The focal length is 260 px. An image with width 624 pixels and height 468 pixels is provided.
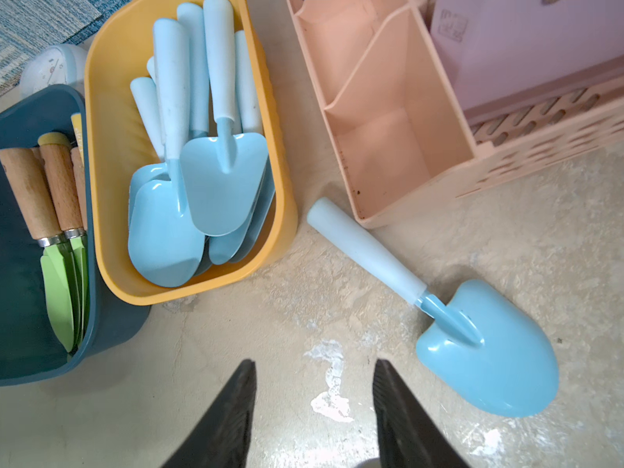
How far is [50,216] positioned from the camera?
10.45 inches

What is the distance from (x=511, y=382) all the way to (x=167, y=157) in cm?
30.6

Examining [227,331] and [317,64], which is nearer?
[317,64]

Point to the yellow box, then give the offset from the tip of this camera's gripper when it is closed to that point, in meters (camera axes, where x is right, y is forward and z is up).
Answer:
(106, 170), offset (-0.183, 0.138, 0.103)

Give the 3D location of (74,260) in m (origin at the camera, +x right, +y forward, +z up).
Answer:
(-0.248, 0.276, -0.026)

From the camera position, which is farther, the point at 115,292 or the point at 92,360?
the point at 92,360

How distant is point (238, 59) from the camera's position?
237 millimetres

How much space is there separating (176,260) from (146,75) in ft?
0.632

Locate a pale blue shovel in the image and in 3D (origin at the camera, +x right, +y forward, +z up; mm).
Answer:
[486, 353], at (117, 175, -74)

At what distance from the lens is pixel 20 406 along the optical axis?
1.044 feet

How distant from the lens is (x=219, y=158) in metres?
0.230

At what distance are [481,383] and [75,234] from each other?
38.5 centimetres

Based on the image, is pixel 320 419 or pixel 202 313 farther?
pixel 202 313

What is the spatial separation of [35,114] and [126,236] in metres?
0.179

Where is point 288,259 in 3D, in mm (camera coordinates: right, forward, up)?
(-21, 240, -22)

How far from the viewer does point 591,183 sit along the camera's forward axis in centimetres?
18.3

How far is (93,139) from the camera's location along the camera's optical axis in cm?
23.0

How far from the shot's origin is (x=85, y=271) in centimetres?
27.3

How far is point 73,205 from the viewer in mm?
273
